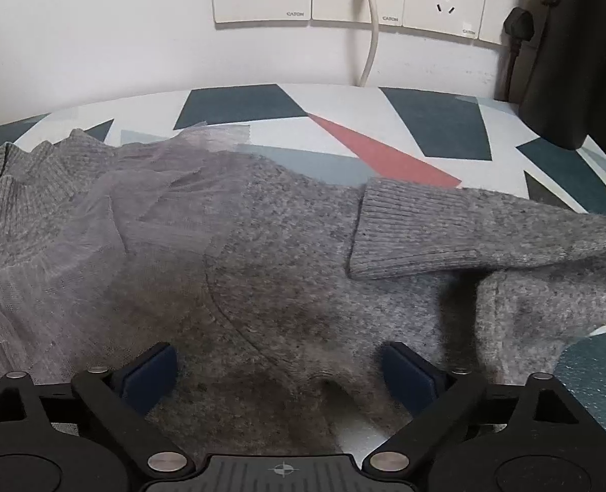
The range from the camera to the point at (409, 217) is 203mm.
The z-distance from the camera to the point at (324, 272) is 186mm.
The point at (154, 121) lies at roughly 291mm from the camera.
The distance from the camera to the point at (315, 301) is 172mm.
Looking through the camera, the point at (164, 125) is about 286mm away.
